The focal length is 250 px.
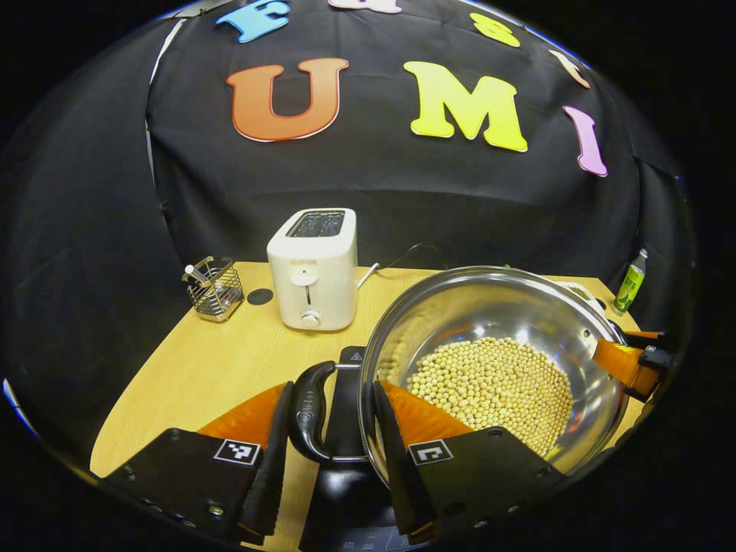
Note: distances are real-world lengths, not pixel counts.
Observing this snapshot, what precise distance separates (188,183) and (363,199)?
1.555ft

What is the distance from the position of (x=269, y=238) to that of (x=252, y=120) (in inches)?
13.87

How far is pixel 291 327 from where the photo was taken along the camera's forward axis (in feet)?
1.212

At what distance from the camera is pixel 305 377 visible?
129 millimetres

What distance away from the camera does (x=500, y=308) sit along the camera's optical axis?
0.230m

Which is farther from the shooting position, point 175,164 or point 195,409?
point 175,164

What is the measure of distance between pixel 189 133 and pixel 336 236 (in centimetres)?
54.0

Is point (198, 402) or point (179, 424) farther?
point (198, 402)

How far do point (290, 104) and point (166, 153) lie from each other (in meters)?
0.362

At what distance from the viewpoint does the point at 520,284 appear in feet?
0.712

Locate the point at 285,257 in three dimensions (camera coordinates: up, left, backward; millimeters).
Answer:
(27, 102, -291)

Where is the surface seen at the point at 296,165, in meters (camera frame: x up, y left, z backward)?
(0.295, 0.160, -0.500)

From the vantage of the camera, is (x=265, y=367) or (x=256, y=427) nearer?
(x=256, y=427)

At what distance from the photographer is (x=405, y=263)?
63.9 centimetres

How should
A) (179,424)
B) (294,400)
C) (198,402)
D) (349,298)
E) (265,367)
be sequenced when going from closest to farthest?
(294,400) < (179,424) < (198,402) < (265,367) < (349,298)

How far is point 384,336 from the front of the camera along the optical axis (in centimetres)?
16.7

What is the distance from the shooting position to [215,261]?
1.238 feet

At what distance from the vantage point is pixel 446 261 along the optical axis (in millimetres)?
647

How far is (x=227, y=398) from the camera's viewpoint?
0.233 metres

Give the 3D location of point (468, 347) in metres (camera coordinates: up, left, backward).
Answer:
(-0.080, -0.102, -0.221)

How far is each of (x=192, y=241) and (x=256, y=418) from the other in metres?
0.674

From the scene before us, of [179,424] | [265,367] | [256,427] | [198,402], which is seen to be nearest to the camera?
[256,427]

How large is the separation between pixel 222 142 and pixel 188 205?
217 mm
